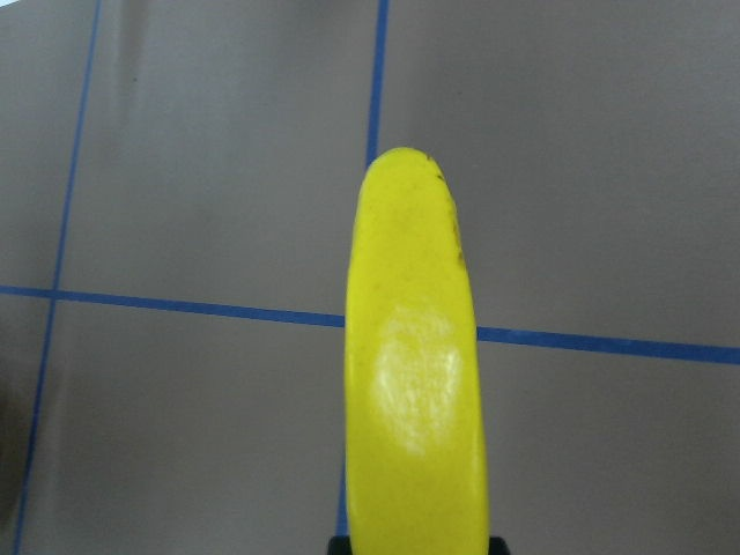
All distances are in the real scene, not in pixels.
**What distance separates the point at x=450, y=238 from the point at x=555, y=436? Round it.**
about 26 cm

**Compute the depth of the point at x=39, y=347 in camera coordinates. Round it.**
about 63 cm

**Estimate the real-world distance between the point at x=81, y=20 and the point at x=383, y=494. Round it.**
about 78 cm

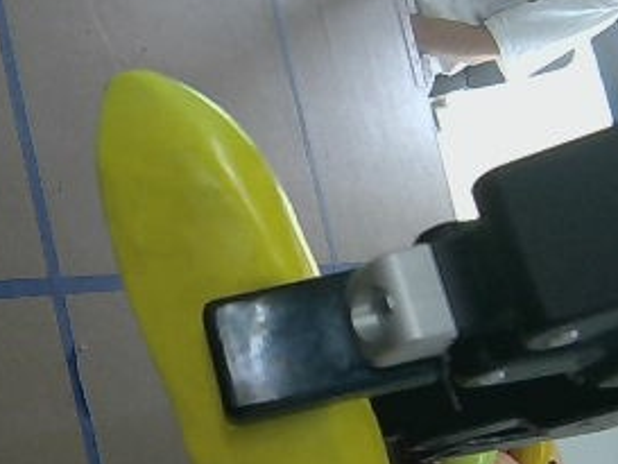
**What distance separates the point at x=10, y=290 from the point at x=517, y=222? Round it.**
about 40 cm

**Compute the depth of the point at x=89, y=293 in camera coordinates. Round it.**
about 60 cm

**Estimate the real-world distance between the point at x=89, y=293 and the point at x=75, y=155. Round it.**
about 9 cm

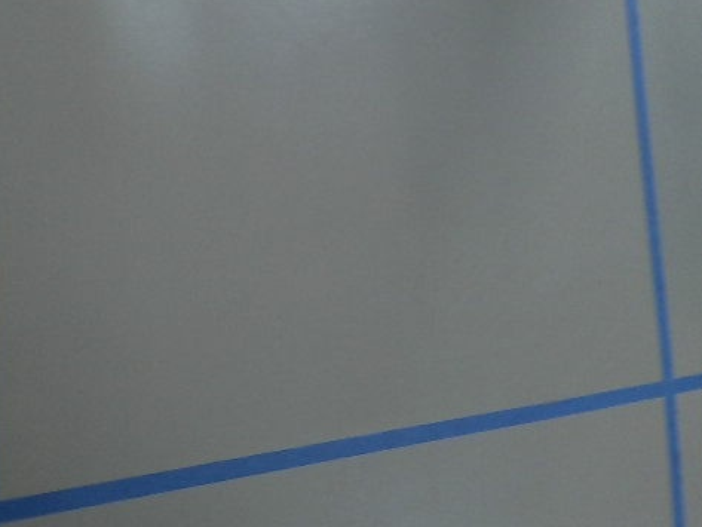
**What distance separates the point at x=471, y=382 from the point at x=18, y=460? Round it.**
about 24 cm

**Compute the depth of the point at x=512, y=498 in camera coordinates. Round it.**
about 40 cm

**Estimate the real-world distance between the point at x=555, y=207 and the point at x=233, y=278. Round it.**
about 21 cm

